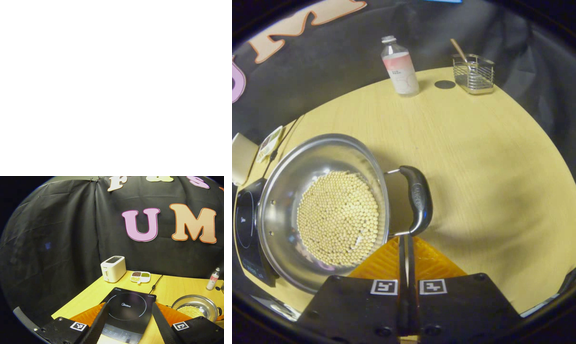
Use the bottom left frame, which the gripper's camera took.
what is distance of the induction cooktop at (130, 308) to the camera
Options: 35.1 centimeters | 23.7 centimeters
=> 35.1 centimeters
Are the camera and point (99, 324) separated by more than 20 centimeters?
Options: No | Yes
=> No
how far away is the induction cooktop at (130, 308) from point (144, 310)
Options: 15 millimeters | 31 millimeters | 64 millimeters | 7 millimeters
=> 64 millimeters
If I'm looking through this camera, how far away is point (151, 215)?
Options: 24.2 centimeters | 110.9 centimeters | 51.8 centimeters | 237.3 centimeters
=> 51.8 centimeters
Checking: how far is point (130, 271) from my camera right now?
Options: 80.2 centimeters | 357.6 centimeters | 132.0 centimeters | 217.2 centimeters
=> 80.2 centimeters
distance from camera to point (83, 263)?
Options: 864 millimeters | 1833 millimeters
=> 864 millimeters
